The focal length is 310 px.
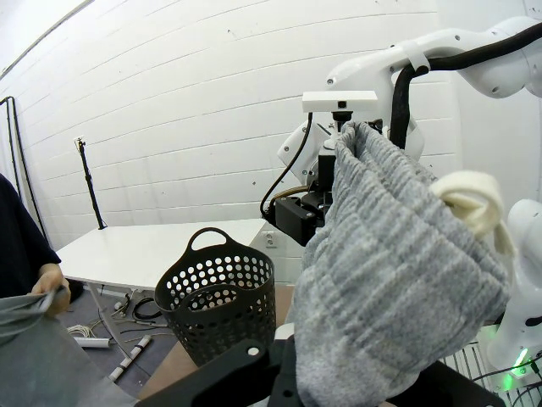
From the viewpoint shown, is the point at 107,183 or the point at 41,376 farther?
the point at 107,183

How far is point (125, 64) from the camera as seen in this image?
1765 millimetres

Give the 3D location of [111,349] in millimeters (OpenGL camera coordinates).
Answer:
(-1173, -1053, -1877)

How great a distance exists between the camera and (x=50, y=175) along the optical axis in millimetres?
2292

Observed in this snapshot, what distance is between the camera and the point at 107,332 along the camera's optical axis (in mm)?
2094

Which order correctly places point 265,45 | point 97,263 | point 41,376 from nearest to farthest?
point 41,376
point 97,263
point 265,45

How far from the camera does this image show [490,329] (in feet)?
2.089

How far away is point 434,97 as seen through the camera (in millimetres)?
1391

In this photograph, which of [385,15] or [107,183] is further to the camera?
[107,183]

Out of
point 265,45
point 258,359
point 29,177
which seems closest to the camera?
point 258,359

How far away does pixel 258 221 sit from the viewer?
4.515 ft

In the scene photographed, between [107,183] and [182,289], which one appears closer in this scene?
[182,289]

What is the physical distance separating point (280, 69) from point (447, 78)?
917mm

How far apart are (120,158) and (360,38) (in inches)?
69.20

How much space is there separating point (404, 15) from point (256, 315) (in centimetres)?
162.0

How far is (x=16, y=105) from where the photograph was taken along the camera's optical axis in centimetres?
214.4

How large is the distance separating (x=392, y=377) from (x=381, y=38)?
5.648 feet

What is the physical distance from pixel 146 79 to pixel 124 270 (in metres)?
1.289

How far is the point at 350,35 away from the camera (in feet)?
4.703

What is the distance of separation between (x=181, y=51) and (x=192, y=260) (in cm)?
150.6

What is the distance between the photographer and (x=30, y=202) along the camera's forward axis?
2494 mm

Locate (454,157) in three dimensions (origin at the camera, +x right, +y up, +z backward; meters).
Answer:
(1.009, 0.271, -1.457)

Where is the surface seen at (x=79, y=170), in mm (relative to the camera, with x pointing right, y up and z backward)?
(-1568, 301, -2163)
